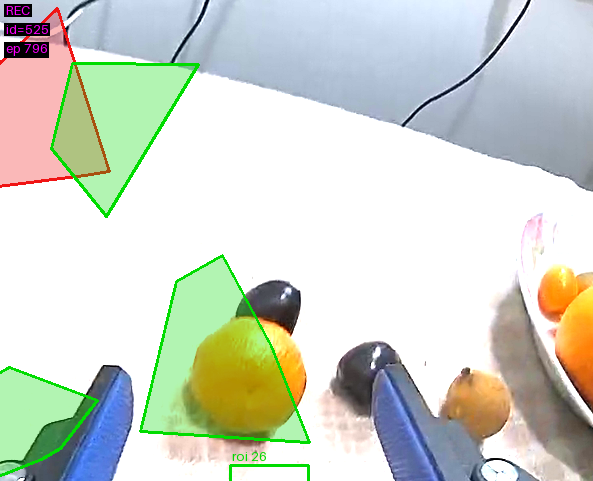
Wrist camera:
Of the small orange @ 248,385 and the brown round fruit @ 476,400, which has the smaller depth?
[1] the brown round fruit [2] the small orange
2
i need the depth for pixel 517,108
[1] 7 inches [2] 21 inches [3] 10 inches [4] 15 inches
2
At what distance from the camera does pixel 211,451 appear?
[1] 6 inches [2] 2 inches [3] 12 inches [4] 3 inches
1
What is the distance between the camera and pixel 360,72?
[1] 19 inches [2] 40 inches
1
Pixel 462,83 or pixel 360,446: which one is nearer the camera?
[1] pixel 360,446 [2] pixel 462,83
1
